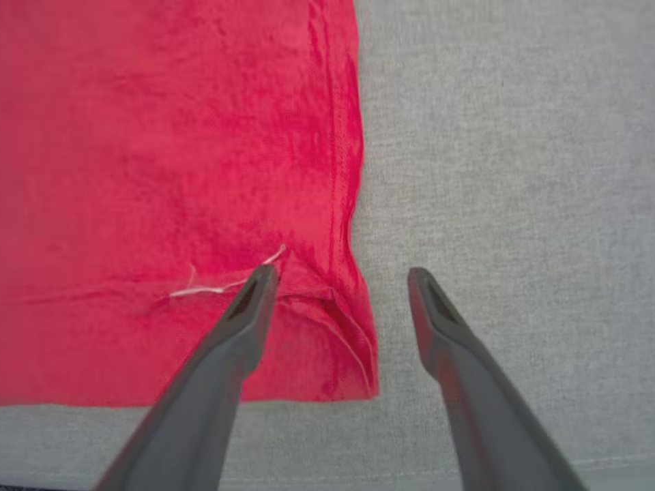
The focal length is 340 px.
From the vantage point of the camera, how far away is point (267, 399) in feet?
0.484

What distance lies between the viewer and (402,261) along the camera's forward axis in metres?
0.153

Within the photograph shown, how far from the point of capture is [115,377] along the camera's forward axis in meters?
0.151

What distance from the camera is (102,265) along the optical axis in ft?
0.520

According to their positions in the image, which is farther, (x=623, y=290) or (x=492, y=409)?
(x=623, y=290)

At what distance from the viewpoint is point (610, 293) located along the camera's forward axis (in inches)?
5.71

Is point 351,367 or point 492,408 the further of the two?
point 351,367

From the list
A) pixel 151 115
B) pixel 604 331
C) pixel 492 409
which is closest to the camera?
pixel 492 409

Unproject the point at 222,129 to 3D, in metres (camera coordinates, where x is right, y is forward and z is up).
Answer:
(-0.052, 0.165, 0.058)

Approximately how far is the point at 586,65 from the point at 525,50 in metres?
0.031

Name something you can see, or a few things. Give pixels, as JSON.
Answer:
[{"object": "loose white thread", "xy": [221, 289]}]

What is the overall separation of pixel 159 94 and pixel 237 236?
8.6 cm

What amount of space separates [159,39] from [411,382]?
21.1 cm

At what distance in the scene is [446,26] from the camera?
0.167 meters

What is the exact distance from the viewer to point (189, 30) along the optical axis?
172mm

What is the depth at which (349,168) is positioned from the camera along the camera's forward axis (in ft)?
0.518

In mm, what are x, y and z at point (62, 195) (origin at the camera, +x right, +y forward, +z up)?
(-132, 164, 25)

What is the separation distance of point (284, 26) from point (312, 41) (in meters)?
0.017
